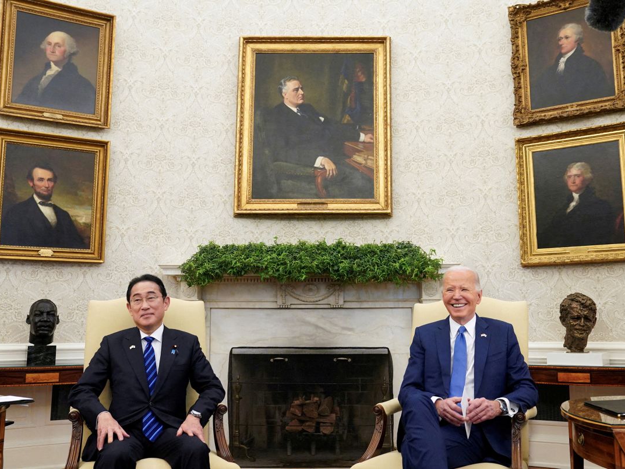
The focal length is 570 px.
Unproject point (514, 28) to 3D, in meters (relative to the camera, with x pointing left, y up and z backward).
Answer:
(-1.90, 1.94, -5.35)

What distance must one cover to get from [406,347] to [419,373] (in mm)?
1886

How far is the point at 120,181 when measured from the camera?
17.6 ft

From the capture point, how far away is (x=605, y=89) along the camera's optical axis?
4934mm

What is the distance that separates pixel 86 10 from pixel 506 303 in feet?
14.9

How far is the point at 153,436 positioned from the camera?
3036 millimetres

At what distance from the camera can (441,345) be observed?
324 cm

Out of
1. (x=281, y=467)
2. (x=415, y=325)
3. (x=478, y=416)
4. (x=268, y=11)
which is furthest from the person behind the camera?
(x=268, y=11)

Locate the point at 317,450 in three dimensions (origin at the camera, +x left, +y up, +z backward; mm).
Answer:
(-46, -1883, -4930)

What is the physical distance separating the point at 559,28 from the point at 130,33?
4.07m

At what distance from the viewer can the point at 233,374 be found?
506 cm

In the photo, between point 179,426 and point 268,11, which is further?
point 268,11

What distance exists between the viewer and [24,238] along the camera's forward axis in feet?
16.3

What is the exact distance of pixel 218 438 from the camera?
10.1 ft

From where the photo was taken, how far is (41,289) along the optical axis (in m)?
5.02

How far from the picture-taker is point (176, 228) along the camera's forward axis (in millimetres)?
5377

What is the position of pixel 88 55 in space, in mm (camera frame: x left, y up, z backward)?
(2121, 1697, -5348)

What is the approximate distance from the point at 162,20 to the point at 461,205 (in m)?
3.45

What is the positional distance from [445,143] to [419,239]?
37.9 inches

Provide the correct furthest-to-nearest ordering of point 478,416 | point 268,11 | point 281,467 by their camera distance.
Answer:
point 268,11 > point 281,467 > point 478,416

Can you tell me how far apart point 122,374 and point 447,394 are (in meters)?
1.82

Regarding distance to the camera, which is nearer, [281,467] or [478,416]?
[478,416]

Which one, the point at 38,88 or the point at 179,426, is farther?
the point at 38,88
